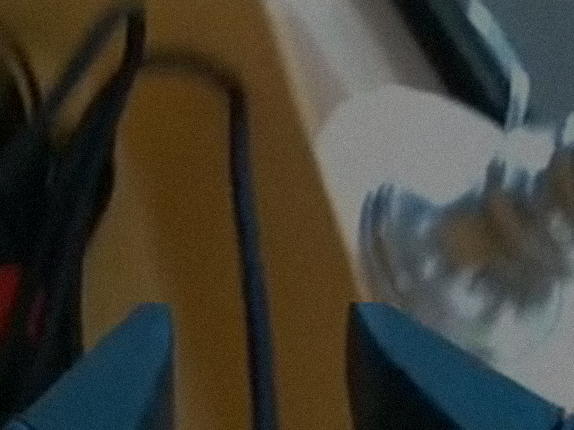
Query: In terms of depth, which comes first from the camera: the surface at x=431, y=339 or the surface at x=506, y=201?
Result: the surface at x=431, y=339
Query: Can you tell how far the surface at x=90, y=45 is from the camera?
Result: 26.4 centimeters
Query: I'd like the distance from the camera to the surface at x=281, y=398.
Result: 24.4 centimeters
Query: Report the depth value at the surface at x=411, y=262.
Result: 28.7 centimeters
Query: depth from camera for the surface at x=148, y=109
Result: 28.6 centimeters
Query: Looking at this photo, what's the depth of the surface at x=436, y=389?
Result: 8.6 centimeters
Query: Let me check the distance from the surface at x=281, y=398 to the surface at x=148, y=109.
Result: 10.3 centimeters
